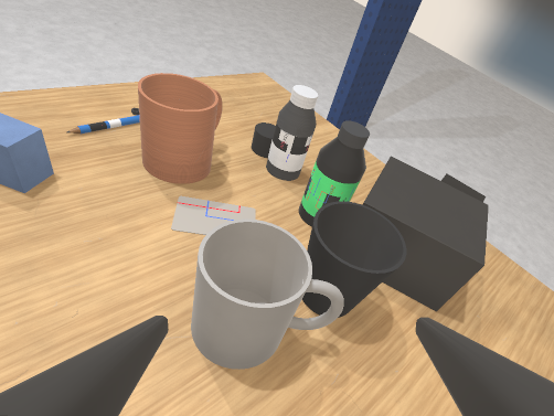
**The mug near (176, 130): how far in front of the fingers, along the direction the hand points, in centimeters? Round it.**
24 centimeters

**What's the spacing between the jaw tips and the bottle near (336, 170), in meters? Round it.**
0.24 meters

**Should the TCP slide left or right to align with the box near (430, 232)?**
right

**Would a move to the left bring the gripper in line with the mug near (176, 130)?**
yes

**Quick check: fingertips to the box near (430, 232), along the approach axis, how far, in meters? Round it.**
0.18 meters

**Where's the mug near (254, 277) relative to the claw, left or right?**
left

